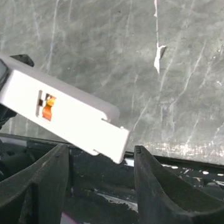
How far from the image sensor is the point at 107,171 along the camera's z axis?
395mm

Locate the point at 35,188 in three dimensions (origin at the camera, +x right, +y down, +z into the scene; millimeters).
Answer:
(-24, 24, 85)

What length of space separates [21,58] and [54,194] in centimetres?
15.6

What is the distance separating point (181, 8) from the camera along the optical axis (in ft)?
0.978

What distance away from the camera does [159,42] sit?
0.319 m

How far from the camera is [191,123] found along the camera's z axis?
1.020 feet

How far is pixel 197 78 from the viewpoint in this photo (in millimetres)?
299

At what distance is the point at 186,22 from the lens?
297 millimetres

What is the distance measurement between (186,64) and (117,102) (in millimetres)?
107

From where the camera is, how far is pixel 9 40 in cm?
49.1

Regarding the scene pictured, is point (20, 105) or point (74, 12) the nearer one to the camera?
point (20, 105)

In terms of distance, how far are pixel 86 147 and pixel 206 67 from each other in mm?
170

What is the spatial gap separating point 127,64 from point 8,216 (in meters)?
0.304

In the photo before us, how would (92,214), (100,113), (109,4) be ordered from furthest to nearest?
(92,214), (109,4), (100,113)

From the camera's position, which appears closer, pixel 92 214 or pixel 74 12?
pixel 74 12

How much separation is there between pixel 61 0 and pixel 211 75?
246 mm

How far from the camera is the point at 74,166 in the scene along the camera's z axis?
43.5cm

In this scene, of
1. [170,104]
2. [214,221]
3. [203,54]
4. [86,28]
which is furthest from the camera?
[86,28]

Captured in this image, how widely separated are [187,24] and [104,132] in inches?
7.04

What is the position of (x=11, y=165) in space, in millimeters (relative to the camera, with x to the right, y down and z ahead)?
(-164, 87, 437)

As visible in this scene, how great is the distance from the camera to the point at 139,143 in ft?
1.170

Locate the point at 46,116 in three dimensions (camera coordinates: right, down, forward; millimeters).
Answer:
(-51, 4, 209)

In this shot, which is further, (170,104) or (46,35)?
(46,35)
